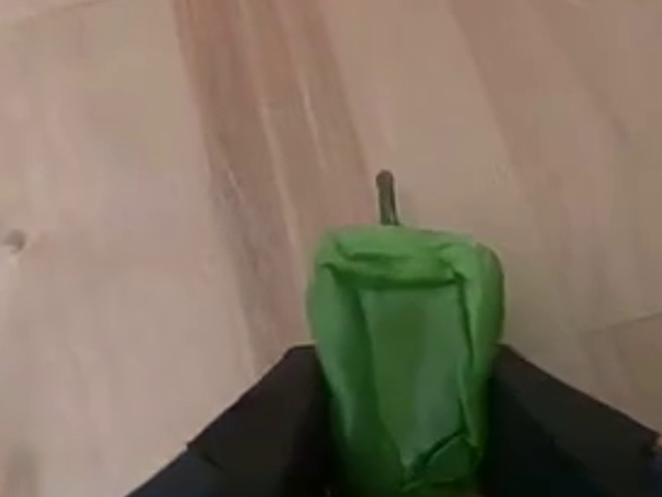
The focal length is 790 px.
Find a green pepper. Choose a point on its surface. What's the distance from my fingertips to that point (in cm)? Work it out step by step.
Where the fingertips would meet: at (397, 399), depth ≈ 11.0 cm
Green pepper: at (406, 309), depth ≈ 9.7 cm
Ahead = object depth − fingertip depth = 9.7 − 11.0 = -1.3 cm
Right of the fingertips ≈ 0.0 cm
Down from the fingertips ≈ -1.3 cm
Total distance = √(ahead² + right² + down²) = √((-1.3)² + 0.0² + (-1.3)²) = 1.8 cm
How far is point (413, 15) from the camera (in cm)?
13.5
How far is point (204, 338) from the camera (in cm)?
11.7
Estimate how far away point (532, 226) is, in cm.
12.1
